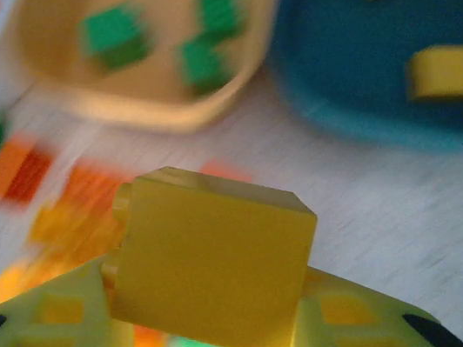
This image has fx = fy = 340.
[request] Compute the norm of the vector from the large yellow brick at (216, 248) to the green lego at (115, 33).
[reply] About 209 millimeters, straight-line.
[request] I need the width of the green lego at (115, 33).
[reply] I'd say 45 millimeters.
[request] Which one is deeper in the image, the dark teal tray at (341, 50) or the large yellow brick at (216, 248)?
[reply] The dark teal tray is the farther one.
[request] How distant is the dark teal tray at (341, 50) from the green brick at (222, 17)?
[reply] ~90 millimeters
